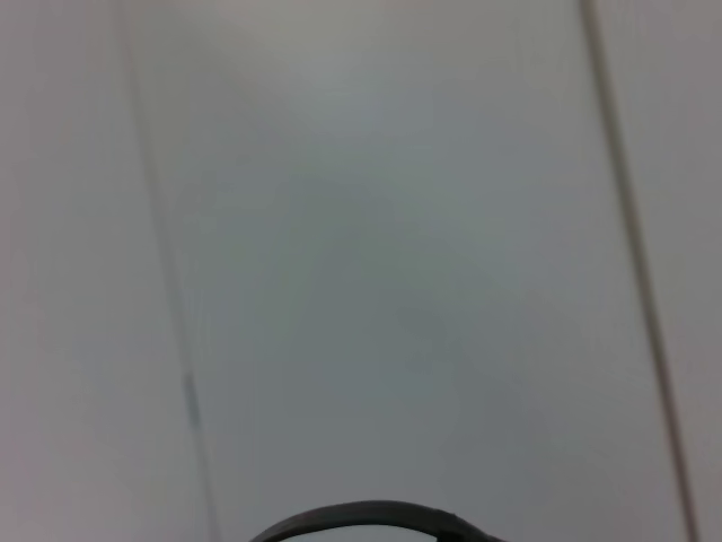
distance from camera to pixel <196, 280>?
588 millimeters
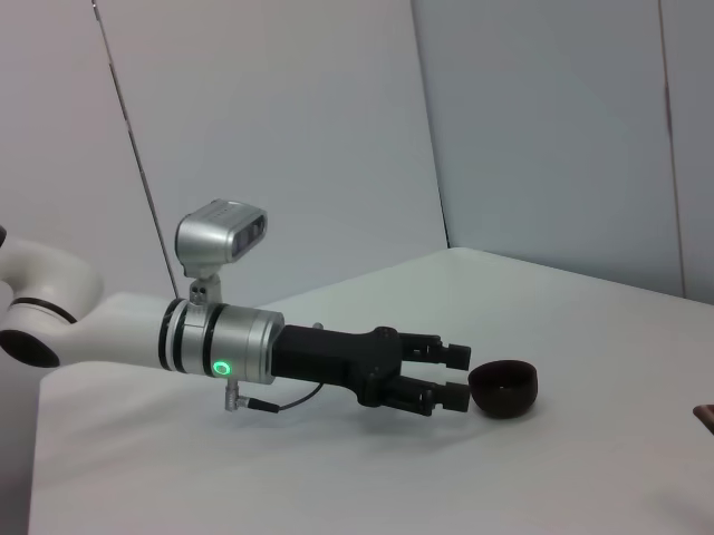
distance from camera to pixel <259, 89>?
861 millimeters
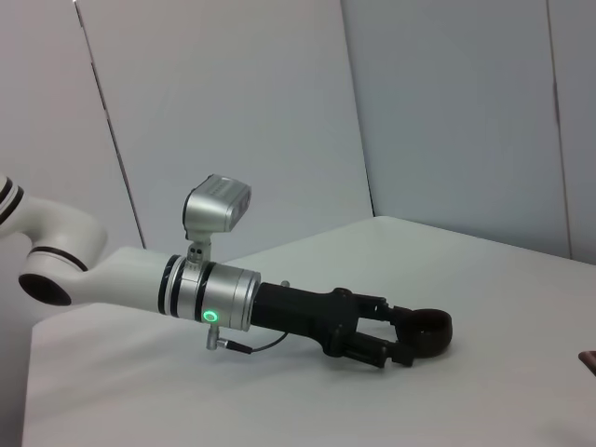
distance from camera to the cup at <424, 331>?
508 millimeters
